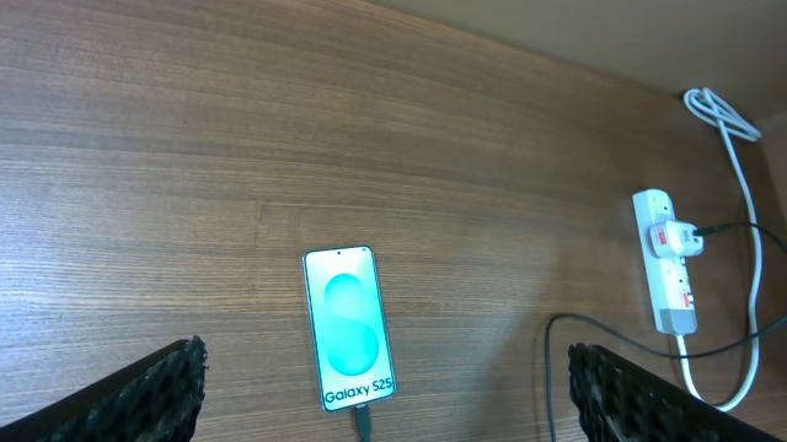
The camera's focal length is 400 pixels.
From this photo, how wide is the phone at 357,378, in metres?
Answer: 0.069 metres
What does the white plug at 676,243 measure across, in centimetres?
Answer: 6.5 centimetres
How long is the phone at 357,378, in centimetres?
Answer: 14.3 centimetres
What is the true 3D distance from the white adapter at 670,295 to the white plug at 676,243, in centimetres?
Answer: 7.3 centimetres
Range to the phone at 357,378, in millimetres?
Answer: 363 millimetres
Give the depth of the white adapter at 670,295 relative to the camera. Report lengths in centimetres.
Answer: 53.8 centimetres
